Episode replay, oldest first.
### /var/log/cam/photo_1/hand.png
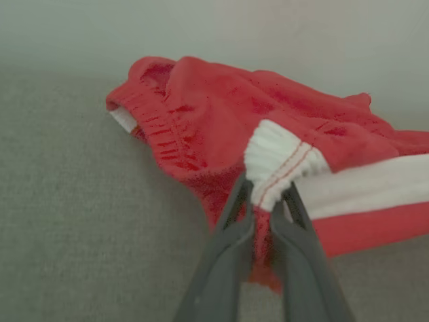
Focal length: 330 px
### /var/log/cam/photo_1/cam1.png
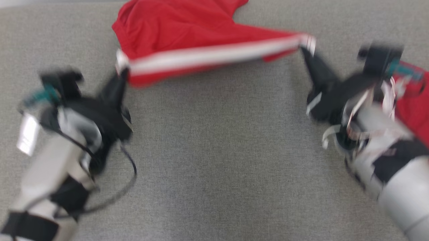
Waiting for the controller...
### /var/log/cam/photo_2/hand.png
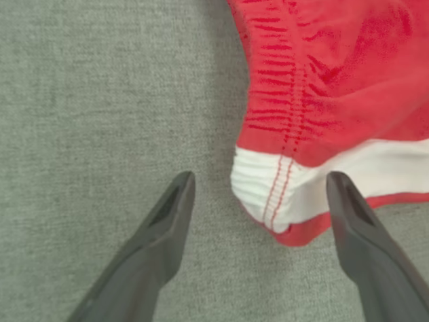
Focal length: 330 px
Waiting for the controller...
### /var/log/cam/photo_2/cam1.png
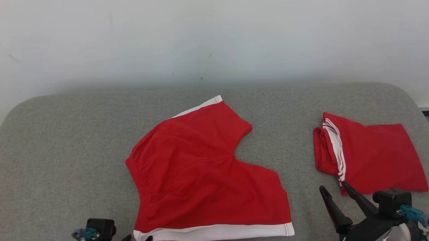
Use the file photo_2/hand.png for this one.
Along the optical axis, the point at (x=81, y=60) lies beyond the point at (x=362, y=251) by 0.046 metres.
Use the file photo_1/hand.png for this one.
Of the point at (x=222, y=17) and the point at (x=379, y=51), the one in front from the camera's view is the point at (x=222, y=17).
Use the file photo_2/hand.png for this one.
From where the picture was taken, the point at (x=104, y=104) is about 0.117 metres away.
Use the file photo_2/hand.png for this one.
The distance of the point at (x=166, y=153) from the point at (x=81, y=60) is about 0.044 metres.
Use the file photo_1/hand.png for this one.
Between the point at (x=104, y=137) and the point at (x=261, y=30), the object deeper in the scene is the point at (x=261, y=30).
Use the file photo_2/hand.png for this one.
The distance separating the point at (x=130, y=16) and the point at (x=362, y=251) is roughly 0.111 metres.
